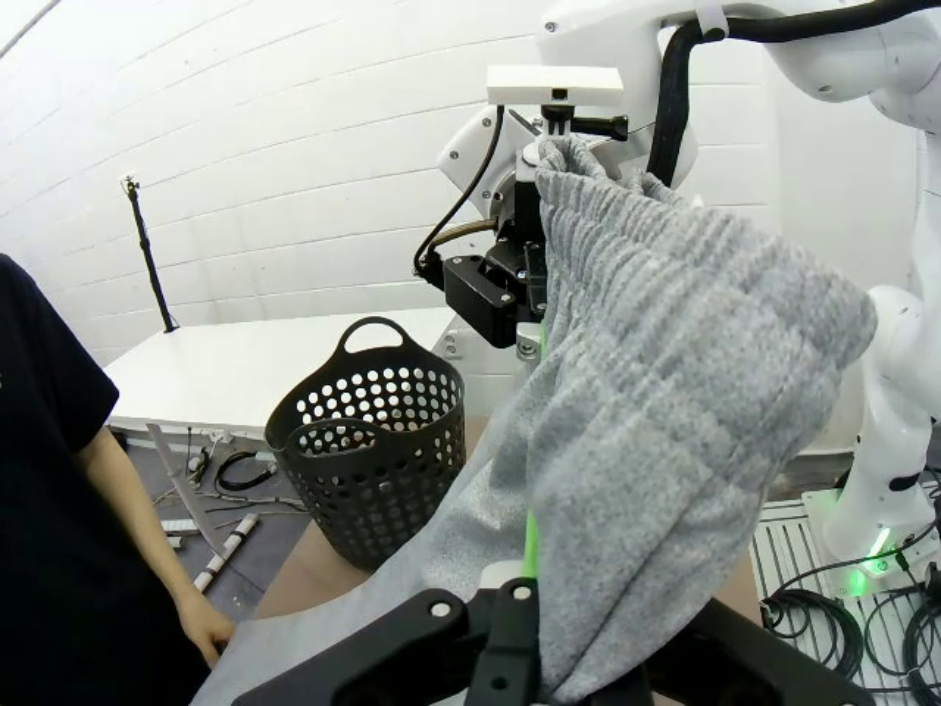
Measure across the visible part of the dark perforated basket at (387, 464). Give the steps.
Real size ≈ 24.9 cm
Opposite edges: (308, 510), (445, 362)
Size in pixels = sqrt((445 - 308)^2 + (510 - 362)^2) = 202 px
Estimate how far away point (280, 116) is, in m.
1.667
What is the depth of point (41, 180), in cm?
198.3
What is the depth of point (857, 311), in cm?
6.4
